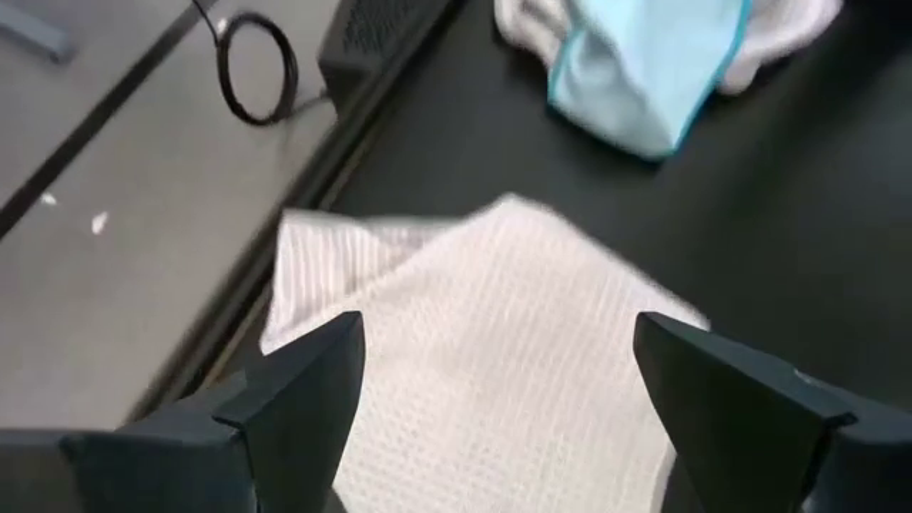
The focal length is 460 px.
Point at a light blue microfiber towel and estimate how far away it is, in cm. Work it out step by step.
Location: (647, 50)
Edge pixels: (563, 43), (715, 83)
Size in pixels = √((715 - 563)² + (83 - 43)²) = 157 px
True size ≈ 10.9 cm
Depth = focal length × true size / size in pixels = 460 × 10.9 / 157 = 31.9 cm
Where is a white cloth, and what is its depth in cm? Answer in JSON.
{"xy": [508, 425], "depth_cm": 27.7}
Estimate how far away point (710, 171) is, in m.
0.34
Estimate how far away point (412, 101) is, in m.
0.36
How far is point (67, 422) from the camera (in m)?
1.08
